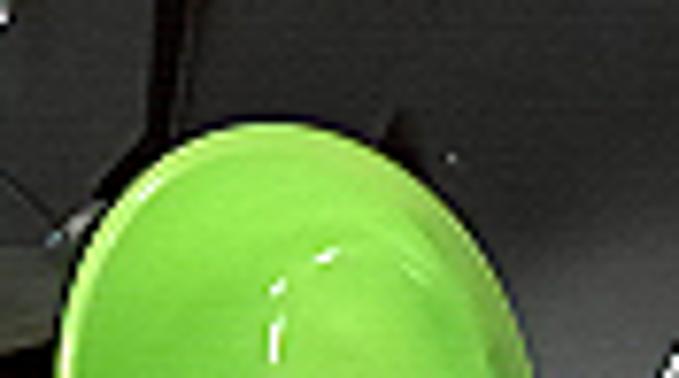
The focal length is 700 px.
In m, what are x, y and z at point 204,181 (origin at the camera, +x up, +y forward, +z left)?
(0.002, 0.169, 0.032)

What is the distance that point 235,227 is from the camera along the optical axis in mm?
180

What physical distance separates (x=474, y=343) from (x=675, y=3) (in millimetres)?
310

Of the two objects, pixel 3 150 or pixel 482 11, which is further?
pixel 3 150

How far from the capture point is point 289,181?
169 millimetres

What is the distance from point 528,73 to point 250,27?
24.0cm

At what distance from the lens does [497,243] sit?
0.410m

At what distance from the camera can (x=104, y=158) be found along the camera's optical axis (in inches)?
21.64

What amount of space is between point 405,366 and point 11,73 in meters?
0.543

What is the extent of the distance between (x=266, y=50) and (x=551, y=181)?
0.251 meters

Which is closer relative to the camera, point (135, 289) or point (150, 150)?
point (135, 289)

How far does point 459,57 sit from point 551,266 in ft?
0.456

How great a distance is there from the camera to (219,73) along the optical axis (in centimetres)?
55.7

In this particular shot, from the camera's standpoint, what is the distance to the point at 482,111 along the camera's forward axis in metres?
0.421

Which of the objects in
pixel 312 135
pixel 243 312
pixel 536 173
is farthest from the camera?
pixel 536 173

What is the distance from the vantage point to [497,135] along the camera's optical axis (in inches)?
16.36

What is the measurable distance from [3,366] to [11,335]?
0.288 feet

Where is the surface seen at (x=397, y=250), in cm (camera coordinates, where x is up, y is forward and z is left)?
(-1.5, 17.3, -1.4)

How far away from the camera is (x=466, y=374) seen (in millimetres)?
164

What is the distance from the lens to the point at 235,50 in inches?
21.82

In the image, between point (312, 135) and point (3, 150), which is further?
point (3, 150)

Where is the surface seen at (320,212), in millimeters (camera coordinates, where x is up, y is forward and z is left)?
(-6, 177, 4)

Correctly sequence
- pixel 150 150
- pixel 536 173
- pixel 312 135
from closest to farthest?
pixel 312 135 → pixel 536 173 → pixel 150 150
